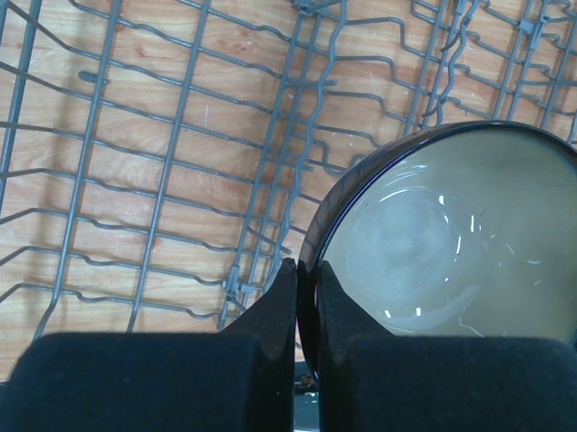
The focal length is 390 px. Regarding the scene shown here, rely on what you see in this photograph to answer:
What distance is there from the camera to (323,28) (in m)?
0.315

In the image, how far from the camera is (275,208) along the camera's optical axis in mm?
333

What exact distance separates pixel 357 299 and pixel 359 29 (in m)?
0.243

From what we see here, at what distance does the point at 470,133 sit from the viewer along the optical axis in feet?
0.431

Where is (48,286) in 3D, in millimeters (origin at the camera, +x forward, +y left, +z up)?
(306, 182, -54)

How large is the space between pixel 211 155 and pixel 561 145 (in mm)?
243

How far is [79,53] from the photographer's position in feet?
0.912

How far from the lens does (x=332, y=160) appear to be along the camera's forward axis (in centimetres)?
33.6

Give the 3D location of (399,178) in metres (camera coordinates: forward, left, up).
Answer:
(0.165, -0.047, 0.016)

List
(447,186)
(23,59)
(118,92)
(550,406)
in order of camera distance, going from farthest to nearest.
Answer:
(118,92)
(23,59)
(447,186)
(550,406)

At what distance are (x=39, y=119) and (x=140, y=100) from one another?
0.229 feet

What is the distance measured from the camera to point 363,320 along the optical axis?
8.8 centimetres

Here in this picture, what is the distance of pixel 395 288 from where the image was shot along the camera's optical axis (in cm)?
18.3

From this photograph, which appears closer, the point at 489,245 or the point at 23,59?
the point at 489,245

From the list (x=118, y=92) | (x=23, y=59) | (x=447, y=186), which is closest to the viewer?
(x=447, y=186)

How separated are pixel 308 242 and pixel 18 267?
0.269 meters

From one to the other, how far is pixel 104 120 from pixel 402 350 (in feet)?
1.017

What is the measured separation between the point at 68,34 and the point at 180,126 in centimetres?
9.5

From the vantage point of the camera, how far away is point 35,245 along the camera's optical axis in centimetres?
29.9

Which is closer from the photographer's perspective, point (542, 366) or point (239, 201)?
point (542, 366)

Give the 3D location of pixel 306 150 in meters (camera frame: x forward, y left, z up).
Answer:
(0.323, -0.015, 0.054)

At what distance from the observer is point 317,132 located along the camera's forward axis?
0.329 m
